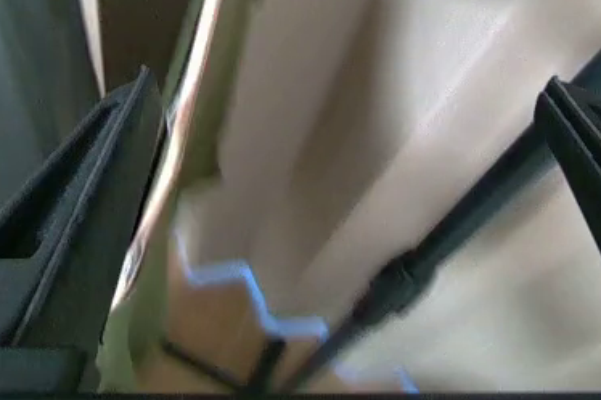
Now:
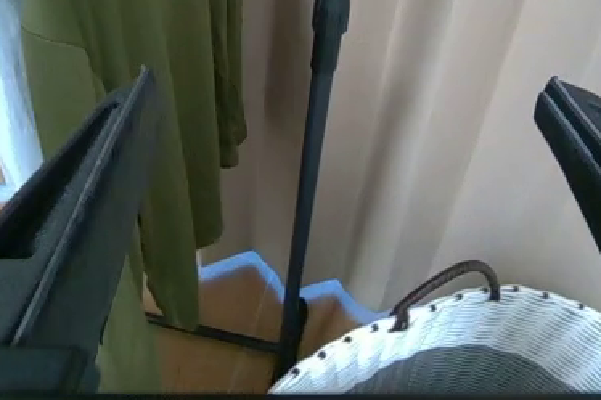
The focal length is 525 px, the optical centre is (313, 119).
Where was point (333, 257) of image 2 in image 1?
[329, 300]
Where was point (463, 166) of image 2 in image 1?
[495, 296]
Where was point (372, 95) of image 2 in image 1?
[418, 208]
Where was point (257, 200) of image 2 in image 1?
[262, 235]
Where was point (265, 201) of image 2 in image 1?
[270, 240]
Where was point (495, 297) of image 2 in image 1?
out of view
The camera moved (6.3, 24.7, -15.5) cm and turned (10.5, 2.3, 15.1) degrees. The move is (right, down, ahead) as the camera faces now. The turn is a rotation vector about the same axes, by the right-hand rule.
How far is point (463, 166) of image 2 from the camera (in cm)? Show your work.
In image 1: (495, 296)
Lens distortion: small
Without the rotation = (495, 296) rotated by (-10.5, -2.3, -15.1) degrees = (539, 350)
Shift in y = 350 - 166 = 184 px
Pixels from centre = 350 - 119 = 231 px
Depth = (focal length * move down - pixels from centre * move ahead) / shift = (525 * 24.7 - 231 * (-15.5)) / 184 = (12967.5 - (-3580.5)) / 184 = 16548 / 184 = 89.9 cm
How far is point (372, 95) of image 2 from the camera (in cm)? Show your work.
In image 1: (418, 208)
Lens distortion: small
Without the rotation = (418, 208) rotated by (-10.5, -2.3, -15.1) degrees = (434, 279)
Shift in y = 279 - 95 = 184 px
Pixels from centre = 279 - 119 = 160 px
Depth = (focal length * move down - pixels from centre * move ahead) / shift = (525 * 24.7 - 160 * (-15.5)) / 184 = (12967.5 - (-2480)) / 184 = 15447.5 / 184 = 84.0 cm
